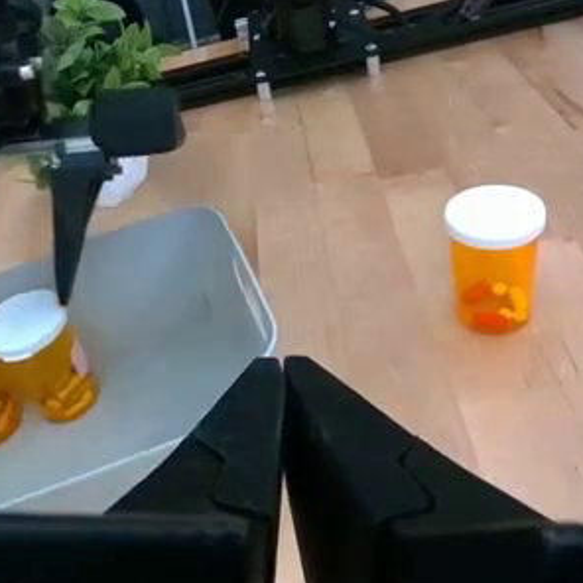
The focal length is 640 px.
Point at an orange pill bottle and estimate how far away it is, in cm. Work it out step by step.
Location: (497, 213)
Endpoints: (494, 186), (494, 333)
Apparent size = 333 - 186 = 147 px
Actual size ~ 7.5 cm
Distance = focal length * actual size / apparent size = 640 * 7.5 / 147 = 32.7 cm
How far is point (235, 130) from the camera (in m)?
0.58
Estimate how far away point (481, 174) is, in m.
0.44
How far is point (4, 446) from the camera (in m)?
0.35
